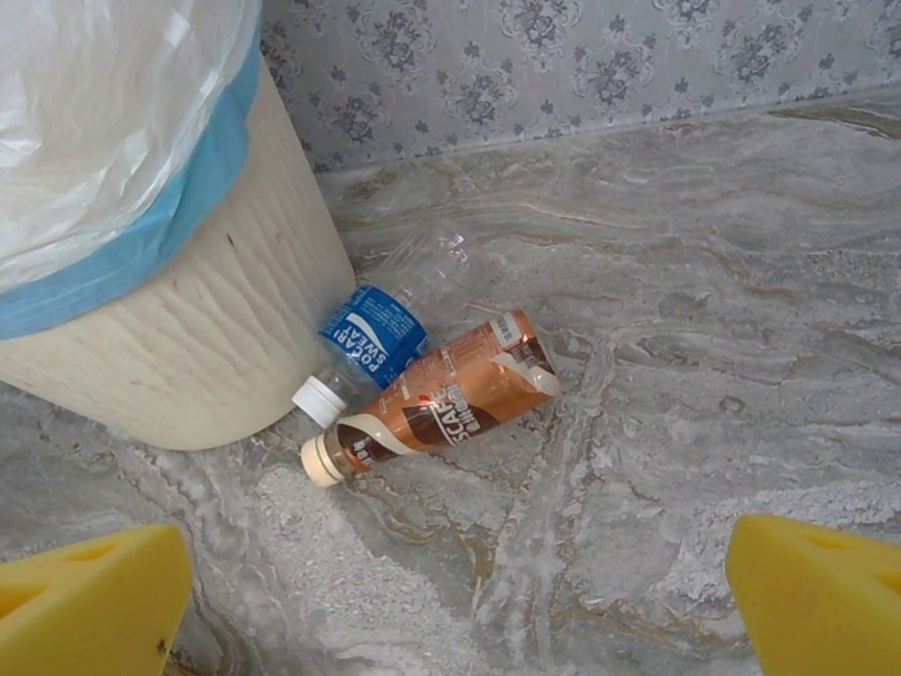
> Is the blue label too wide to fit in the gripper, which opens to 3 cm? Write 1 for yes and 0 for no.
1
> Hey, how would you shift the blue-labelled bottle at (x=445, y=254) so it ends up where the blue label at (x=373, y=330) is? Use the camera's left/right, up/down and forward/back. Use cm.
4.4 cm left; 5.6 cm down; 5.5 cm back
